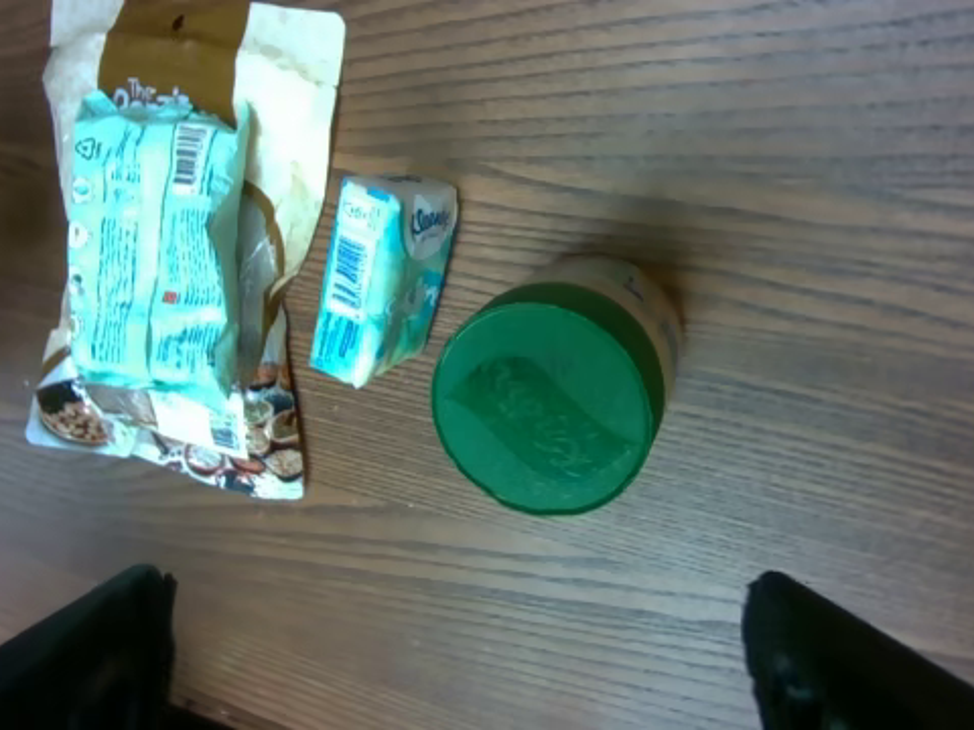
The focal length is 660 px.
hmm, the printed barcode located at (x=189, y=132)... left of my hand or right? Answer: Left.
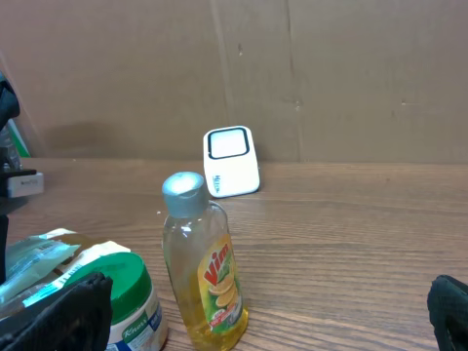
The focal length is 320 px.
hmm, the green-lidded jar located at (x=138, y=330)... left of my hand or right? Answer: Left.
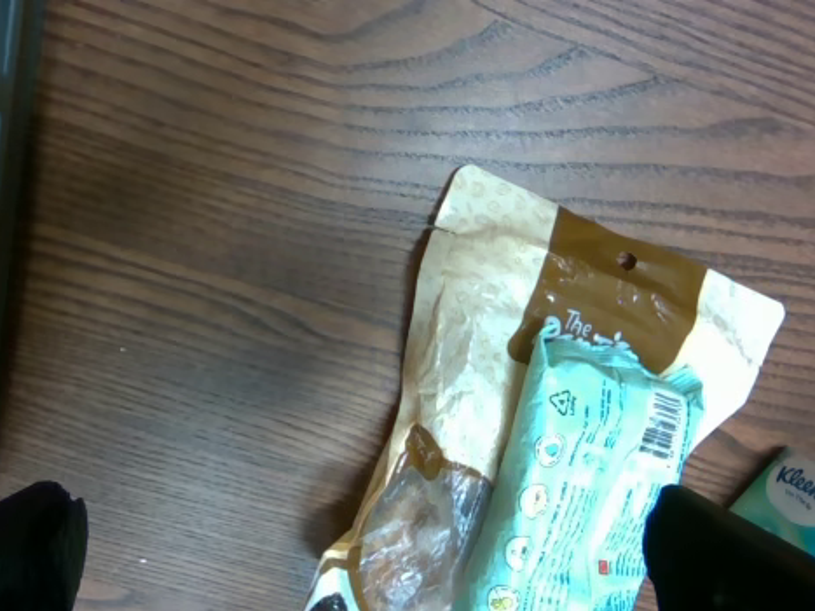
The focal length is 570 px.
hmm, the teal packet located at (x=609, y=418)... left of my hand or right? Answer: Right.
